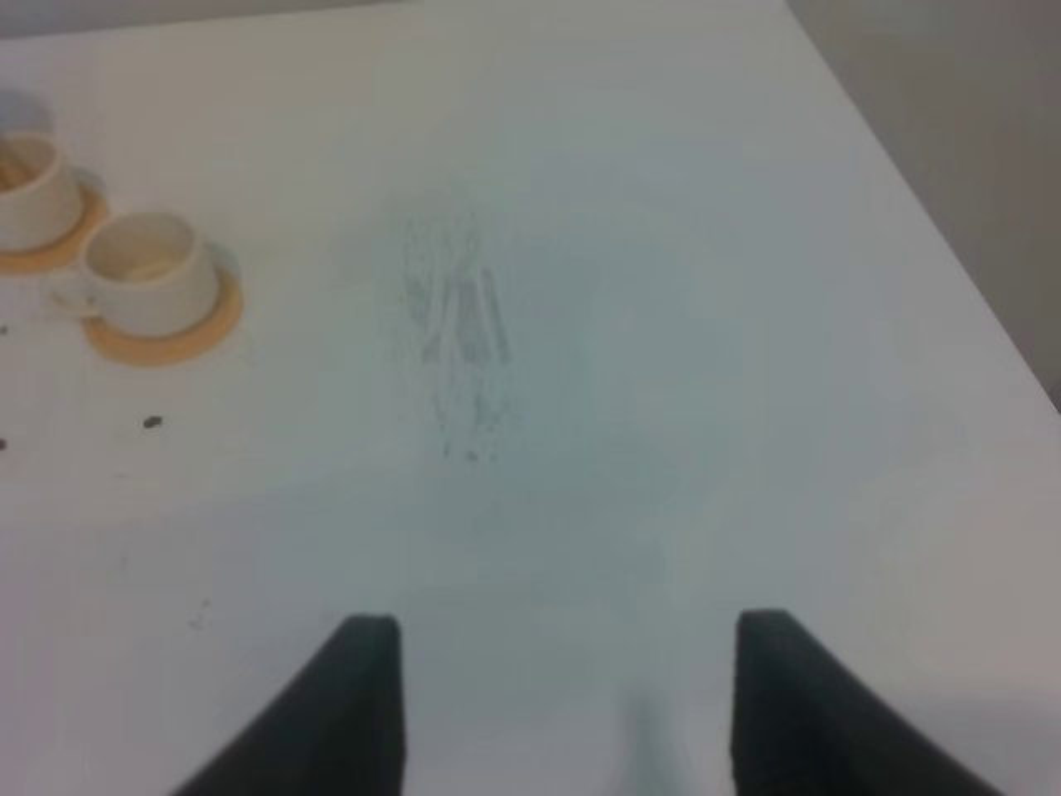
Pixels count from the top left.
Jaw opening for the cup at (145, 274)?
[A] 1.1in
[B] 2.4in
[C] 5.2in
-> B
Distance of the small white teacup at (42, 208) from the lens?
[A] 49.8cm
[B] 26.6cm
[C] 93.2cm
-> A
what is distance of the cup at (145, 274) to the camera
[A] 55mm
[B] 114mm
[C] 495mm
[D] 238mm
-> C
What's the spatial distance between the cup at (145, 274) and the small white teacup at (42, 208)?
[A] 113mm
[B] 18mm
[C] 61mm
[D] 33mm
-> C
